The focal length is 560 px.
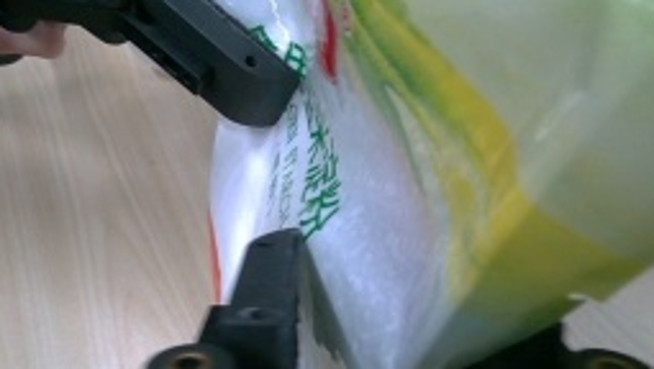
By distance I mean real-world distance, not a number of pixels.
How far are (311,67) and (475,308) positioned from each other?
66mm

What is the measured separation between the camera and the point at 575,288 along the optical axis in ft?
0.22

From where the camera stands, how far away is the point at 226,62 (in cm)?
13.5

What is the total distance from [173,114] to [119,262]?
0.09 metres

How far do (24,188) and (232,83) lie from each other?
194 millimetres

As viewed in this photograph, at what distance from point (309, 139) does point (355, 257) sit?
0.03 meters

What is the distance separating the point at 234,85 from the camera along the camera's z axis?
0.452 feet

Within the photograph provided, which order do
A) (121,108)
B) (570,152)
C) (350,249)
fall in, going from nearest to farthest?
(570,152) → (350,249) → (121,108)

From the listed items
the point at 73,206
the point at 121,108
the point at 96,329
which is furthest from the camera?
the point at 121,108

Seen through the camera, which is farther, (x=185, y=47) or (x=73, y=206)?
(x=73, y=206)

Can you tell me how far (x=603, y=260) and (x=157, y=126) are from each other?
257 mm

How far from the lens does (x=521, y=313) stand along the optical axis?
0.232 feet

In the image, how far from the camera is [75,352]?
21.7 centimetres

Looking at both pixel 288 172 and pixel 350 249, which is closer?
pixel 350 249

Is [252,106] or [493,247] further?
[252,106]

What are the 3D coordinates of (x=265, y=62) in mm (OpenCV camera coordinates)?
(-14, -28, 133)

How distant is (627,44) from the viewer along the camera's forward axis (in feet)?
0.16

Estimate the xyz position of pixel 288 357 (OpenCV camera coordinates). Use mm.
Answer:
(-5, 23, 72)

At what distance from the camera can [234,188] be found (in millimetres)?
162

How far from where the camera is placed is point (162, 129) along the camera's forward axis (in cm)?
28.6

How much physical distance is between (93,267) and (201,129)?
0.09 m

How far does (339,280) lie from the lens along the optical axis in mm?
96

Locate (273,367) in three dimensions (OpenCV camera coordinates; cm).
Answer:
(-0.7, 2.4, 7.1)
